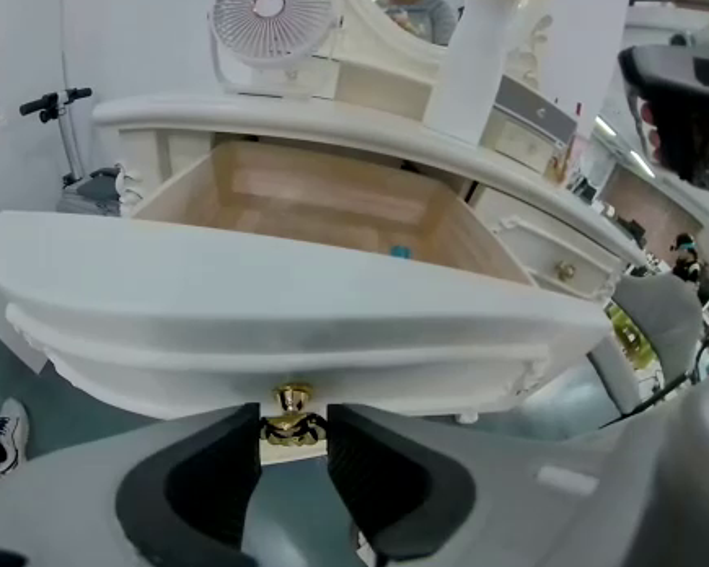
Check if the small gold knob at pixel x=294, y=404 is closer to camera than pixel x=276, y=206. (Y/N) Answer: Y.
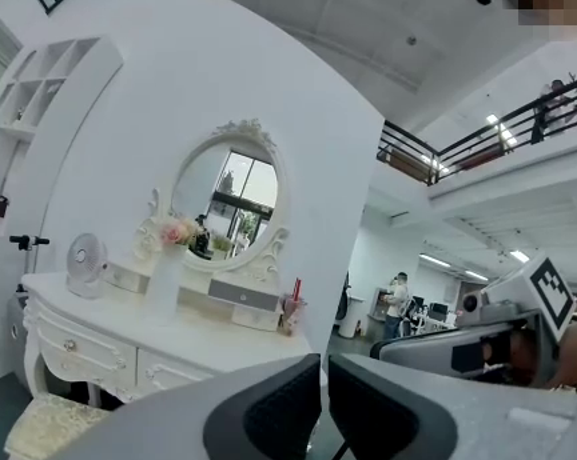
Check if pixel x=155, y=212 is closer to camera than pixel x=477, y=228. (Y/N) Answer: Y.
